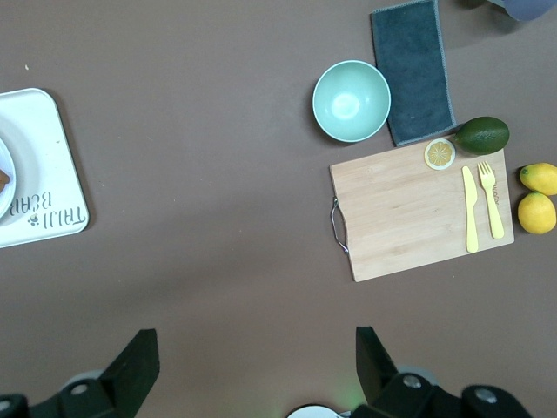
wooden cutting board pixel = (x=409, y=213)
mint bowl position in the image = (x=351, y=100)
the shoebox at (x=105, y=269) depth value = Not in the image.
